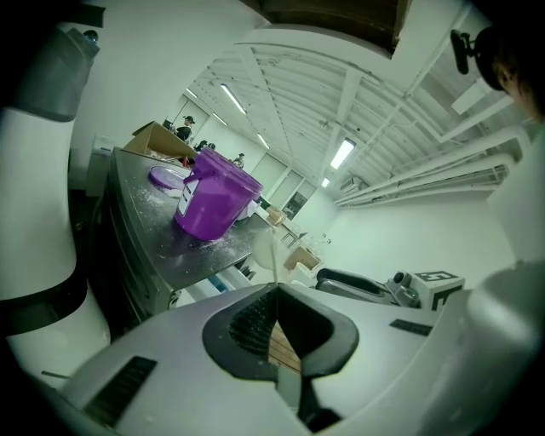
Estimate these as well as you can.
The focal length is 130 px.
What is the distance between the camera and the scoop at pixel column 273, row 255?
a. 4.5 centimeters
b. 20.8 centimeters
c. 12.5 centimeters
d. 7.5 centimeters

c

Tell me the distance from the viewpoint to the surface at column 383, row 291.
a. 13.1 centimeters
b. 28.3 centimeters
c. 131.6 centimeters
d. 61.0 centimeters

a

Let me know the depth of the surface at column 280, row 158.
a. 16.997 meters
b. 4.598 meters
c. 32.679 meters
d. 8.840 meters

b

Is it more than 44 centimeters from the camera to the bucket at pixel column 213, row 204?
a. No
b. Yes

a

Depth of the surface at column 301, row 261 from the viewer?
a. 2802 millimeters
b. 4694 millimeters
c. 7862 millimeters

a

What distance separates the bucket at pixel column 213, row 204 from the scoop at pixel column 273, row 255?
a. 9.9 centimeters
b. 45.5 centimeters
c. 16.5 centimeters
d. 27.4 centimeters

c

